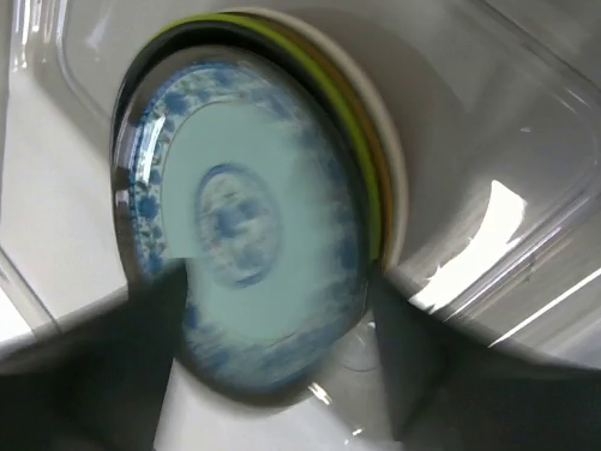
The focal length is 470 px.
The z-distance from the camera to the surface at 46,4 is 30.5 centimeters.
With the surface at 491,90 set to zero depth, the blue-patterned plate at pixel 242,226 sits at 2.7 centimeters.
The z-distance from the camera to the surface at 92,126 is 32.2 centimeters.
